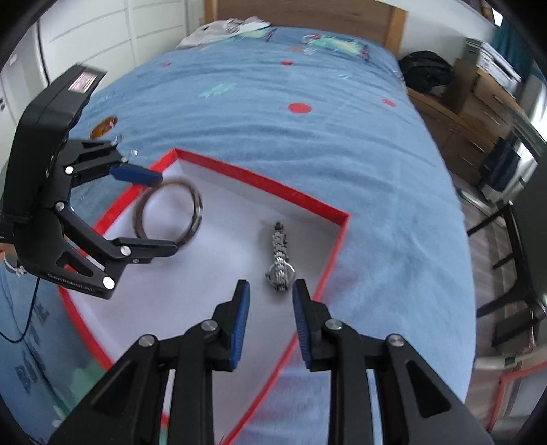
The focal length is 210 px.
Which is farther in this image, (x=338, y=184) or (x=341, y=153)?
(x=341, y=153)

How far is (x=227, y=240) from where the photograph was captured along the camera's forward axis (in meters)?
0.192

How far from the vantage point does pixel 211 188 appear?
0.725 ft

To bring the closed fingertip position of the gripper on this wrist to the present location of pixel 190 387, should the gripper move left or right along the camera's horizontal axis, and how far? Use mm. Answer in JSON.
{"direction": "left", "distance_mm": 23}

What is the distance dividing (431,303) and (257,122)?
336 mm

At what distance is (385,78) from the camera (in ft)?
2.069

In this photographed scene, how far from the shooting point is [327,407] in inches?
4.41

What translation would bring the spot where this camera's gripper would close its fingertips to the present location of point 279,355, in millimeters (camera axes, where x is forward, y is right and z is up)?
(9, 6, -57)

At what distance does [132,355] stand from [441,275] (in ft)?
0.866

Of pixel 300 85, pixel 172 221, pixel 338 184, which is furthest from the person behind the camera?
pixel 300 85

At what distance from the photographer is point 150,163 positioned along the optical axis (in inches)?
9.68

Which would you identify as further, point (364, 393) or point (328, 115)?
point (328, 115)

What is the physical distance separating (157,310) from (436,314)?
264 mm

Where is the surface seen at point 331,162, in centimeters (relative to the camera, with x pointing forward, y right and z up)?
(24.5, 7.7, 8.6)

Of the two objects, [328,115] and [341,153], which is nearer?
[341,153]

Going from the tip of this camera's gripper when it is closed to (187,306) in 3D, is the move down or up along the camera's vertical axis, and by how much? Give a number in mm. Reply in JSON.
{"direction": "down", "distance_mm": 27}

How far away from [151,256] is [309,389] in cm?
16.1

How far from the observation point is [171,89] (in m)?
0.403

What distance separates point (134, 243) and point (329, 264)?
0.478 feet

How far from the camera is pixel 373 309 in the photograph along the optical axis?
0.153m

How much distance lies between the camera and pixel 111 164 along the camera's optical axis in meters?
0.151

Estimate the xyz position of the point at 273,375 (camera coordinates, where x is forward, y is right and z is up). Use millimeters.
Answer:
(106, 2, -88)

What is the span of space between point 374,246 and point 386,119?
0.343 m

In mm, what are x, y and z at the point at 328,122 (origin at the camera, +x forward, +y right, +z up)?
(309, 97, 182)

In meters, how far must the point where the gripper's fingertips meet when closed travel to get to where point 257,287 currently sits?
0.043

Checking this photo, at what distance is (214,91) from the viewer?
38.0cm

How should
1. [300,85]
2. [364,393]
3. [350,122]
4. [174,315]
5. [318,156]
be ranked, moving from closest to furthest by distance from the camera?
[364,393]
[174,315]
[318,156]
[350,122]
[300,85]
